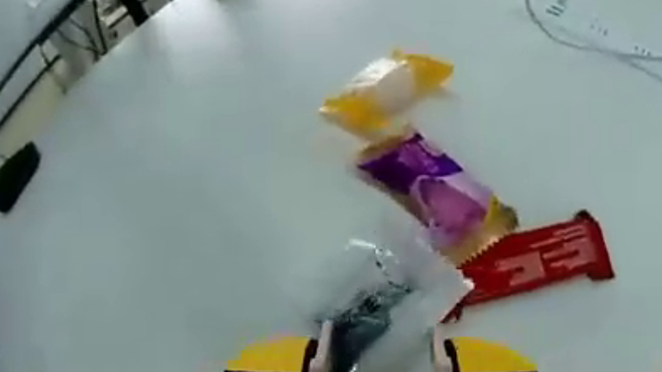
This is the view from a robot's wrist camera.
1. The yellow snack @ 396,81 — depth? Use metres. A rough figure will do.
Its depth is about 0.21 m.
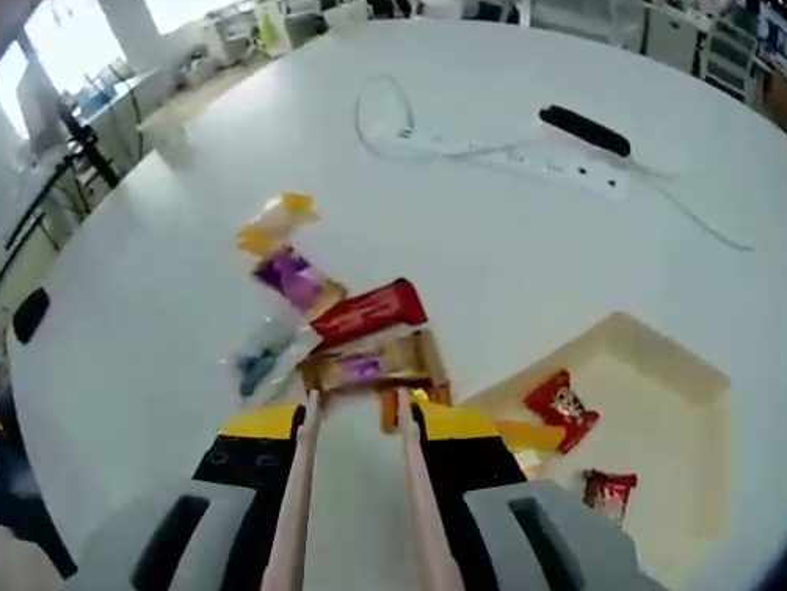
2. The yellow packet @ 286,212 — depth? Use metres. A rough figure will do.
Its depth is about 0.29 m.
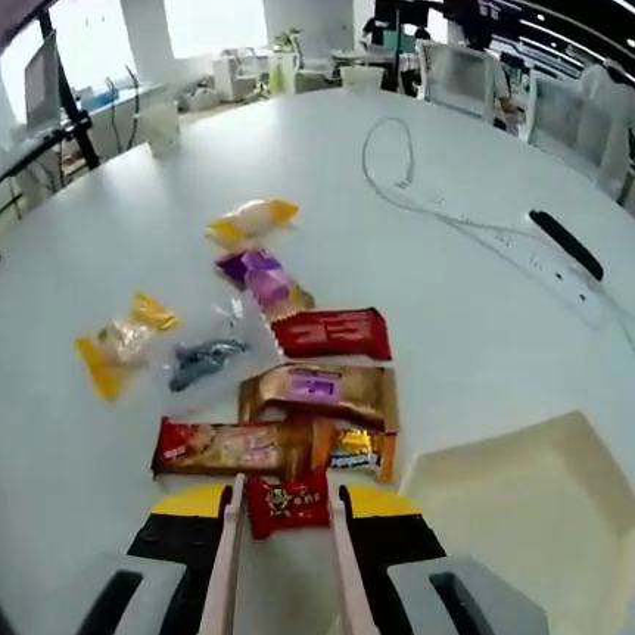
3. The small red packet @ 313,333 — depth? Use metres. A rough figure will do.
Its depth is about 0.18 m.
